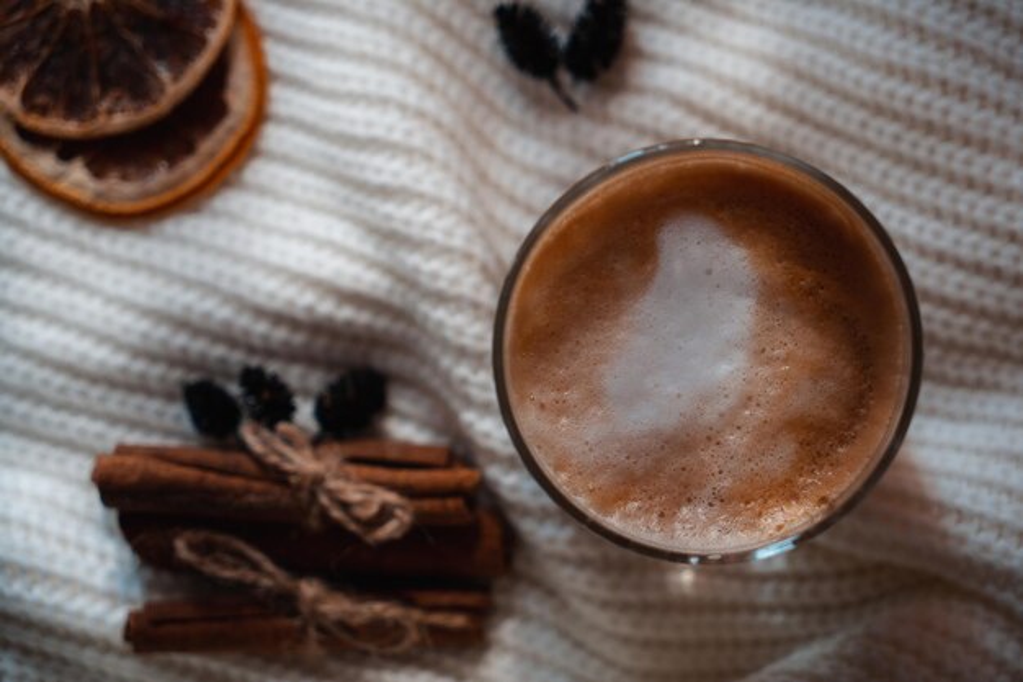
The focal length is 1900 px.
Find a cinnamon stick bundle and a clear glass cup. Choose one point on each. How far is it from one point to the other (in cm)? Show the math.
Cinnamon stick bundle: at (339, 548), depth ≈ 40.9 cm
Clear glass cup: at (850, 489), depth ≈ 36.6 cm
Gap in the image plane ≈ 10.3 cm
Depth gap = 40.9 - 36.6 = 4.3 cm
Distance = √(gap in the image plane² + depth gap²) = √(10.3² + 4.3²) = 11.2 cm
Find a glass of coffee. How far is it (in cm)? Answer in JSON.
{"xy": [706, 352], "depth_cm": 36.6}
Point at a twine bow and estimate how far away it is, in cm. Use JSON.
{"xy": [311, 596], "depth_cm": 40.5}
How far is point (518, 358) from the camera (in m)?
0.371
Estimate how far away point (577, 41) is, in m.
0.408
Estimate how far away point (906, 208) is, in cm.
40.7
